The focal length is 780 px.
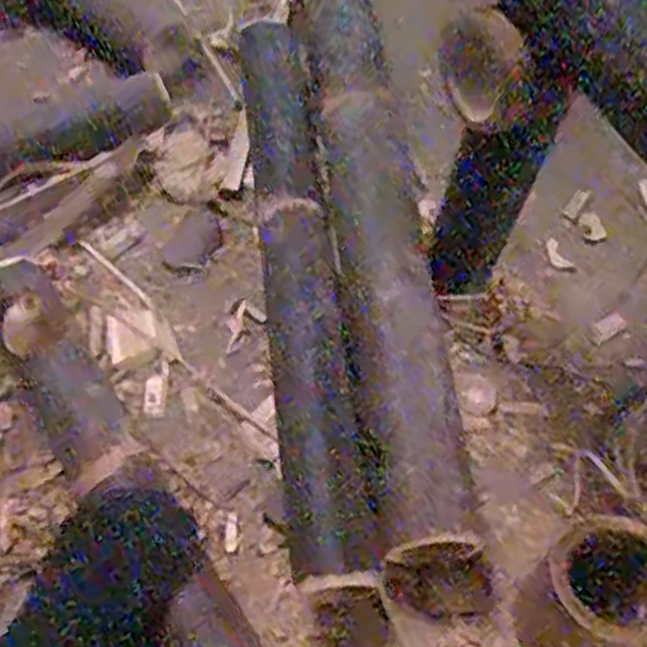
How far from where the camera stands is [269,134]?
2.567ft

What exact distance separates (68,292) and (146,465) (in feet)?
0.591

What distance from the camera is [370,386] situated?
0.646m

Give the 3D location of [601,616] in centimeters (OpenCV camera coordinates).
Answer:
(21.6, 22.7, 60.5)

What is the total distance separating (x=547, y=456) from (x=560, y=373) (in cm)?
8.4

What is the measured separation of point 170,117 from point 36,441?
0.366 m

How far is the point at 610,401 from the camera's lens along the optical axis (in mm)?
699

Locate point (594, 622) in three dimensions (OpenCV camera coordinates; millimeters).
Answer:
(209, 231, 602)

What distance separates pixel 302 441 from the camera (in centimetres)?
64.3

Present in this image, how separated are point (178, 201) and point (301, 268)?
0.162 m

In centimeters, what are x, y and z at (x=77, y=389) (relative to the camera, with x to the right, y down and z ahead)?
(-21.5, 5.8, 67.6)

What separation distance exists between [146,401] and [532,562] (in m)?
0.347

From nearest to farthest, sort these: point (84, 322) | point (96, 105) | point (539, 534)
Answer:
1. point (539, 534)
2. point (84, 322)
3. point (96, 105)

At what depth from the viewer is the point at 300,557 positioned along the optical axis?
0.606 metres

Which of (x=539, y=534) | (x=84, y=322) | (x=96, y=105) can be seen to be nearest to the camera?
(x=539, y=534)

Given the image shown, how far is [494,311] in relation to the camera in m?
0.731

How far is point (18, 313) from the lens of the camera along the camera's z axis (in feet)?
2.236

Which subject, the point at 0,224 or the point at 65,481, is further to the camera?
the point at 0,224

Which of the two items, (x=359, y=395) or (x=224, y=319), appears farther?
(x=224, y=319)

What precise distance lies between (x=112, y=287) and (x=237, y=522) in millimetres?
255

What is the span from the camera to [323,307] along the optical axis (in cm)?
68.6

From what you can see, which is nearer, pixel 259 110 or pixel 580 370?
pixel 580 370

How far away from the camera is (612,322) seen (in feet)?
2.434
